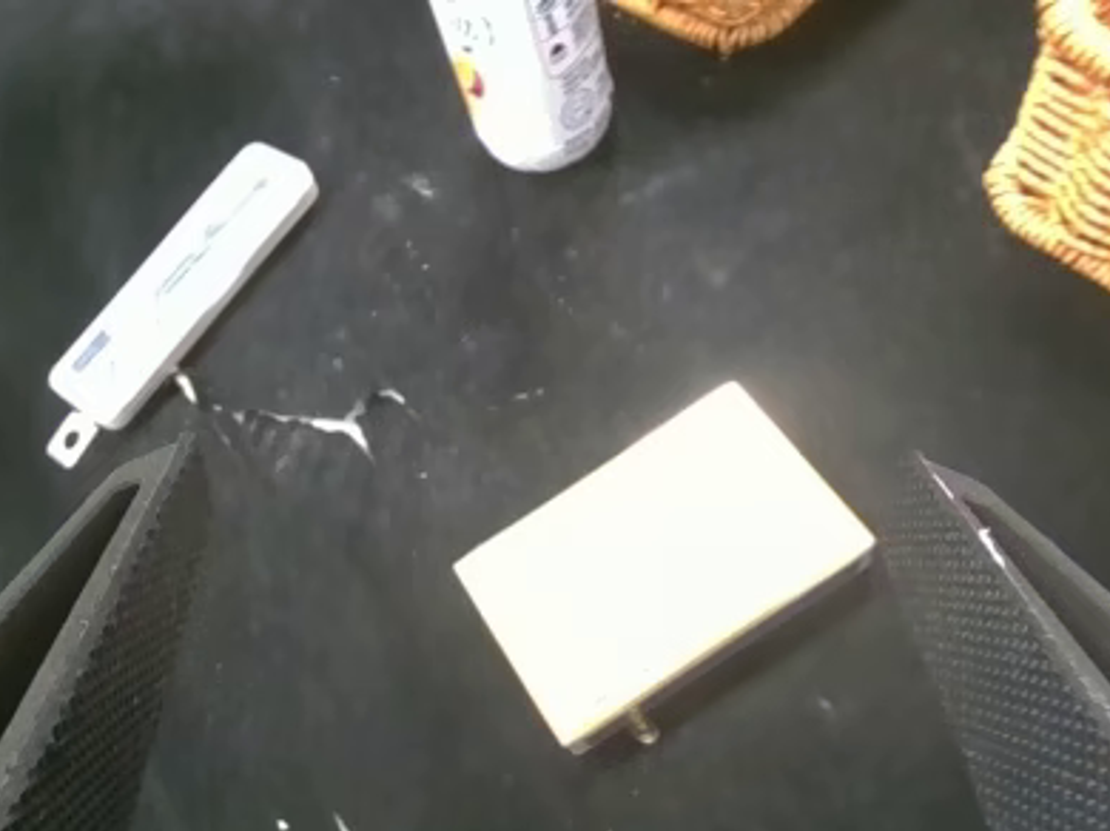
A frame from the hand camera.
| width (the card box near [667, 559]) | 6.2cm |
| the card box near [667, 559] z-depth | 25.0cm |
